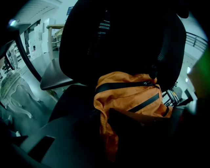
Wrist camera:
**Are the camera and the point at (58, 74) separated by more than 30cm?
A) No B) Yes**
A

